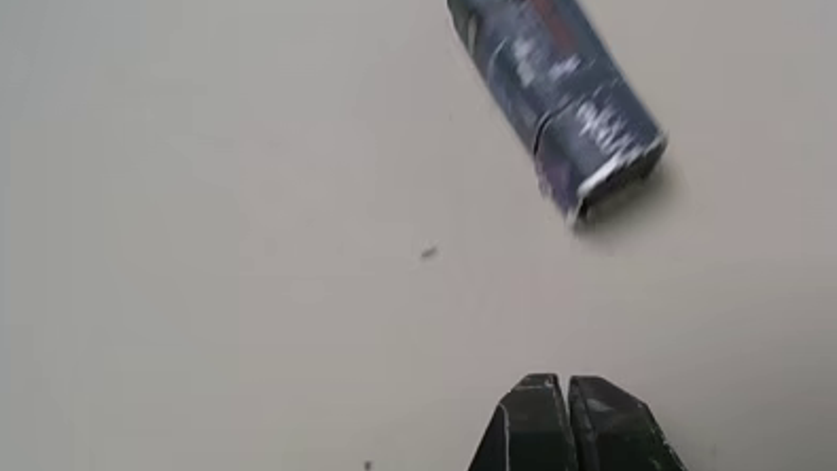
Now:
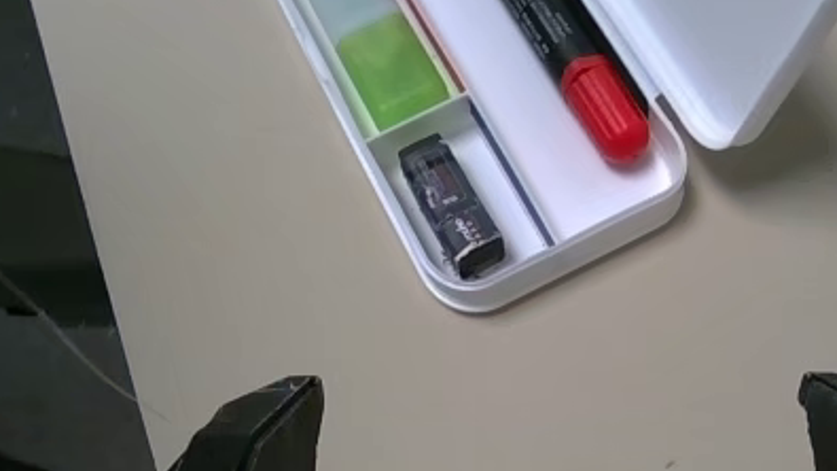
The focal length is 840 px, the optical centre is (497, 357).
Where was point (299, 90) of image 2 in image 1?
out of view
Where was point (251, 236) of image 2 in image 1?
out of view
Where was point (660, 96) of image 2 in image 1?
out of view
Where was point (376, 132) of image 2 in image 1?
out of view
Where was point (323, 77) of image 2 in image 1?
out of view
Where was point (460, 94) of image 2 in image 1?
out of view
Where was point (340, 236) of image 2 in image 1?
out of view
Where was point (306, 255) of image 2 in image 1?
out of view
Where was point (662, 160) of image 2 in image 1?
out of view
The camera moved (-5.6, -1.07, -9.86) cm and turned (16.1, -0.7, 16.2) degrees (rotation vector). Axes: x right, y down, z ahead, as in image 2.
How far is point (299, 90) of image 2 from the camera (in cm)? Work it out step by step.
Same point in image 1: out of view, so can't triangulate
Depth ≈ 27.8 cm
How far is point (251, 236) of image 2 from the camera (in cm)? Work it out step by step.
Same point in image 1: out of view, so can't triangulate
Depth ≈ 26.1 cm
